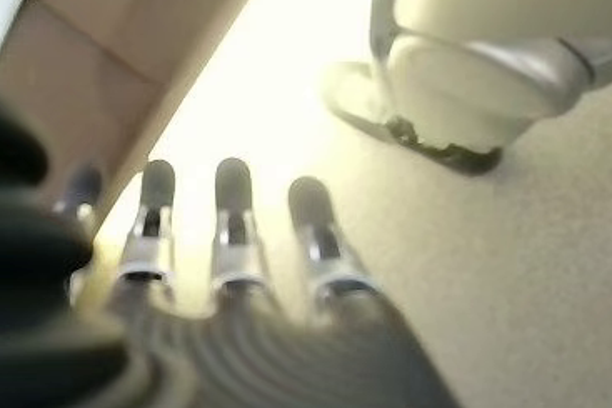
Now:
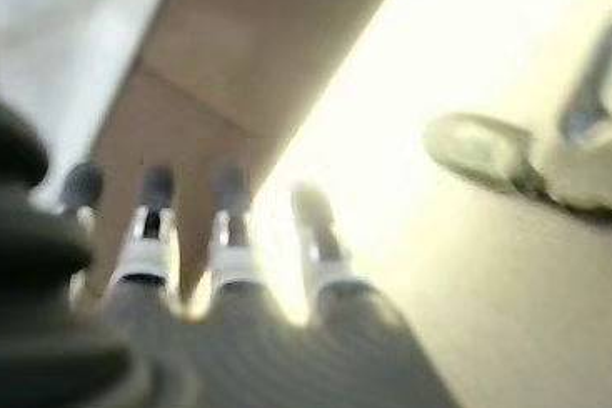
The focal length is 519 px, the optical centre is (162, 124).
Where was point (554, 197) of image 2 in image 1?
[421, 141]
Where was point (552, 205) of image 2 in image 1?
[420, 150]
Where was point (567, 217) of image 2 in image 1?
[434, 162]
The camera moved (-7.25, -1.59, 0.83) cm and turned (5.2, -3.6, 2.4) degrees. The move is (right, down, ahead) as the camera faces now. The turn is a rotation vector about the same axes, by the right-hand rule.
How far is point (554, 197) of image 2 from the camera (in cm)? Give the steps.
Same point in image 1: (421, 141)
Lens distortion: too large to triangulate
Depth by eye: about 49.2 cm
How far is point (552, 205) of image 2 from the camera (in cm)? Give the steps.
Same point in image 1: (420, 150)
Lens distortion: too large to triangulate
Depth by eye: about 49.7 cm
